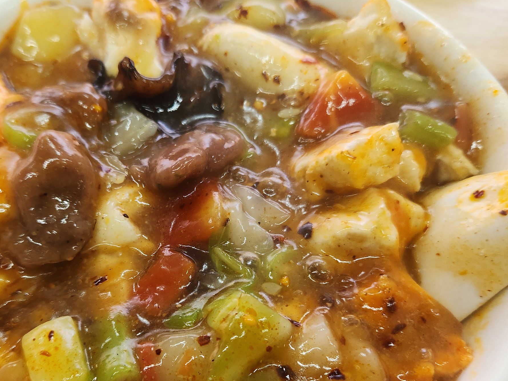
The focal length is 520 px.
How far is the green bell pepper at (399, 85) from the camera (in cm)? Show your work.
Endpoints: (369, 76), (436, 97)
Actual size ≈ 2.4 cm
Size in pixels = √((436 − 369)² + (97 − 76)²) = 70 px
Depth = focal length × actual size ÷ size in pixels = 520 × 2.4 ÷ 70 = 17.8 cm
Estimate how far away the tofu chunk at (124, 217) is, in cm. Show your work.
Endpoints: (128, 182), (128, 247)
Actual size ≈ 1.9 cm
Size in pixels = 247 − 182 = 65 px
Depth = focal length × actual size ÷ size in pixels = 520 × 1.9 ÷ 65 = 15.2 cm
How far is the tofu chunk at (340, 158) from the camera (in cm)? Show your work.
Endpoints: (290, 171), (403, 150)
Actual size ≈ 3.5 cm
Size in pixels = √((403 − 290)² + (171 − 150)²) = 115 px
Depth = focal length × actual size ÷ size in pixels = 520 × 3.5 ÷ 115 = 15.8 cm
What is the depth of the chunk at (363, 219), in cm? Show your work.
Endpoints: (297, 228), (426, 220)
Actual size ≈ 3.8 cm
Size in pixels = √((426 − 297)² + (228 − 220)²) = 129 px
Depth = focal length × actual size ÷ size in pixels = 520 × 3.8 ÷ 129 = 15.3 cm
